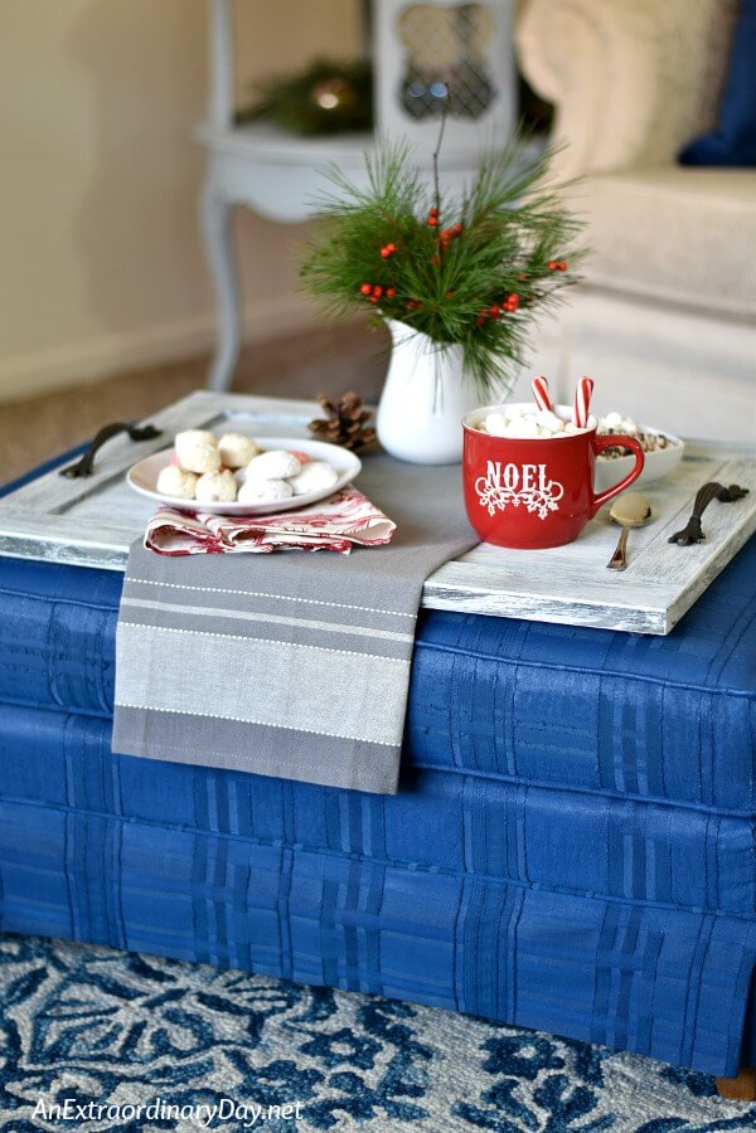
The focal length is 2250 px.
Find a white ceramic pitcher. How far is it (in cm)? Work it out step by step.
Position in the image: (423, 399)
Edges: (418, 331), (429, 463)
Apparent span = sqrt((429 - 418)**2 + (463 - 331)**2) = 132 px
Real span ~ 11.0 cm
Depth = focal length * real span / apparent span = 2250 * 11.0 / 132 = 187.5 cm
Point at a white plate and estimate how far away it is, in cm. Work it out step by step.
Position in the image: (310, 447)
Edges: (134, 487), (360, 467)
Apparent span = sqrt((360 - 134)**2 + (487 - 467)**2) = 227 px
Real span ~ 18.3 cm
Depth = focal length * real span / apparent span = 2250 * 18.3 / 227 = 181.4 cm
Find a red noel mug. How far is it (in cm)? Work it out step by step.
Position in the image: (536, 481)
Edges: (465, 489), (641, 470)
Apparent span = sqrt((641 - 465)**2 + (489 - 470)**2) = 177 px
Real span ~ 13.1 cm
Depth = focal length * real span / apparent span = 2250 * 13.1 / 177 = 166.5 cm
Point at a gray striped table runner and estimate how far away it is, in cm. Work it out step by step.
Position in the image: (287, 645)
Edges: (114, 745), (474, 536)
Apparent span = sqrt((474 - 114)**2 + (745 - 536)**2) = 416 px
Real span ~ 30.1 cm
Depth = focal length * real span / apparent span = 2250 * 30.1 / 416 = 162.8 cm
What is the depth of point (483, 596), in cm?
159.6
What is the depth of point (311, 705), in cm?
161.3
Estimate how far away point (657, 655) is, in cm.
155.7
